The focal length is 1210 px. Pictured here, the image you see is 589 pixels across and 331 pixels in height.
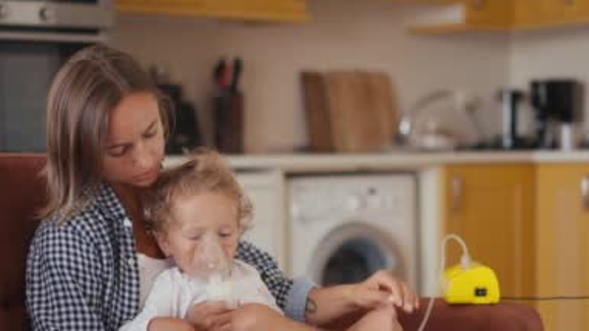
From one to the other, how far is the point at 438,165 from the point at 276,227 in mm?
782

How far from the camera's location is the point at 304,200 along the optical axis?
435 centimetres

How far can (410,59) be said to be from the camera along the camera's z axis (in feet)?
17.6

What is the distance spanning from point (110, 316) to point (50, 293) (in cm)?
12

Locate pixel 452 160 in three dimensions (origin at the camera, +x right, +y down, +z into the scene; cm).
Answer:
(61, -2, 466)

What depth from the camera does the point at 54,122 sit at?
195cm

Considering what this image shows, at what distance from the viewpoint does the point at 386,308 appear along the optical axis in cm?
178

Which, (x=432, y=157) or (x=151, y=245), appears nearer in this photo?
(x=151, y=245)

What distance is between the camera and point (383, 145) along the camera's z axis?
5084 millimetres

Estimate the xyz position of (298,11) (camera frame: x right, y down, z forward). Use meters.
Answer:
(0.01, -0.58, 4.60)

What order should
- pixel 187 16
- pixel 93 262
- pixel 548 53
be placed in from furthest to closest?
pixel 548 53
pixel 187 16
pixel 93 262

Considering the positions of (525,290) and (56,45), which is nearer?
(56,45)

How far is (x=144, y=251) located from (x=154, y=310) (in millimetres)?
154

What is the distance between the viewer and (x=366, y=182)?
453 centimetres

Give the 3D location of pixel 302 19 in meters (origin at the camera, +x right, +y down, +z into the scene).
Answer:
(0.03, -0.55, 4.60)

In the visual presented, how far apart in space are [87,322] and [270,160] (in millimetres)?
2407

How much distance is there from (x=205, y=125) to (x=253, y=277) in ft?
8.64

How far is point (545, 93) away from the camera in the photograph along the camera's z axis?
5.17 m

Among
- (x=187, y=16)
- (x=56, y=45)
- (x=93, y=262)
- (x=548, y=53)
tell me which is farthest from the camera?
(x=548, y=53)

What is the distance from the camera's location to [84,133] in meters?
1.93

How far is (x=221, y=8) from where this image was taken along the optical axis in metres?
4.41

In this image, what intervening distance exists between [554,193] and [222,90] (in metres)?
1.33

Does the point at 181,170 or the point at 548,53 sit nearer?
the point at 181,170
